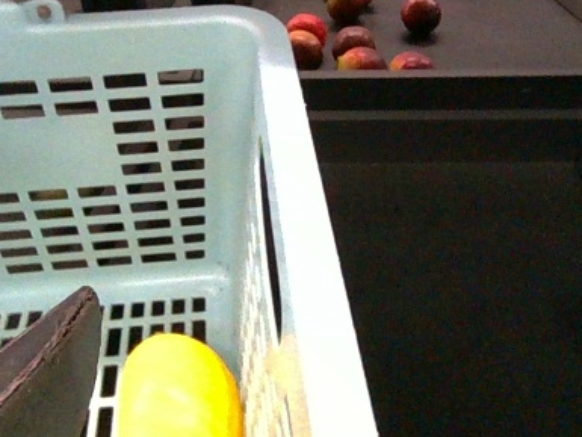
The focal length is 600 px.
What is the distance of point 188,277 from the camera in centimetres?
39.3

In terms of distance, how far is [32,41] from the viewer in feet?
0.952

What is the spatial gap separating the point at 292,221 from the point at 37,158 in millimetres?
195

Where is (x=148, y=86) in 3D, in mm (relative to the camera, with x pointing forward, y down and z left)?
(309, -68, 74)

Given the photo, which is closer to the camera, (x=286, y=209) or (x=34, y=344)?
(x=34, y=344)

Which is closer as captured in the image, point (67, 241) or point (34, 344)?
point (34, 344)

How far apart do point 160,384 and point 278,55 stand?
6.37 inches

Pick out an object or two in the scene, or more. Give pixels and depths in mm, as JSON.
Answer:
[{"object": "mango", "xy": [182, 434], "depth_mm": 270}]

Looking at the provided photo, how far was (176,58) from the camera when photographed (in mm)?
302

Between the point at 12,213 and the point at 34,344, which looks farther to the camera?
the point at 12,213

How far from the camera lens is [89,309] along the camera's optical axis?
97 mm

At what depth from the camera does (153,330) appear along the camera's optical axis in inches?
14.64

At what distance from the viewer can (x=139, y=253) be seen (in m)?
0.381

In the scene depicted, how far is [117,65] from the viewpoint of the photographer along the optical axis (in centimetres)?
30.2

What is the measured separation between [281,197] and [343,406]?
81 mm

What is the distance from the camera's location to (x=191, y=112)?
1.040 ft

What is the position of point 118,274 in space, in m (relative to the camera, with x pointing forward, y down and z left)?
(0.387, 0.035, 0.110)
